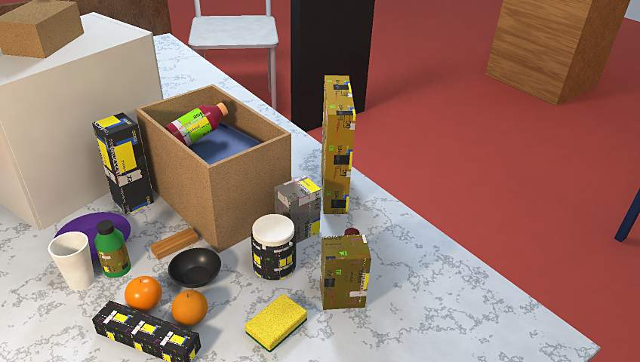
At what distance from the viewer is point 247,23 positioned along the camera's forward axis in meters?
2.678

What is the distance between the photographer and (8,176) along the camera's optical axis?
1.053 metres

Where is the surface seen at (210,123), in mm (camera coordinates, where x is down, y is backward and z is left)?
(-126, -1098, 237)

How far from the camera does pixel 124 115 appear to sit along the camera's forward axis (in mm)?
1099

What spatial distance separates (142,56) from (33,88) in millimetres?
256

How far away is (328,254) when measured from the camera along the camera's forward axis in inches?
35.06

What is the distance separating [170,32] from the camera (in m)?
2.089

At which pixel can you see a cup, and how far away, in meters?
(75,263), 0.929 meters

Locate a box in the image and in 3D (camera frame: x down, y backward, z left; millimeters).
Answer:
[300,206], at (52, -1045, 41)

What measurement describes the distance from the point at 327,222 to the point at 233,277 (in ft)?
0.859

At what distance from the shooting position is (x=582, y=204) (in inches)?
89.13

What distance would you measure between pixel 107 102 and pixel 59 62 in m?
0.138

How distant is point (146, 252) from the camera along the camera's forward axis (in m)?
1.066

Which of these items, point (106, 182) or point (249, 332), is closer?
point (249, 332)

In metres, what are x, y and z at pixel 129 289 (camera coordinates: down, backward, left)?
(0.196, -0.912, 0.345)

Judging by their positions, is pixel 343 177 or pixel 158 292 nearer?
pixel 158 292

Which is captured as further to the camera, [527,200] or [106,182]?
[527,200]

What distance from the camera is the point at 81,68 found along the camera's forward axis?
41.09 inches

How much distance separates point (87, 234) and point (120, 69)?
1.217ft
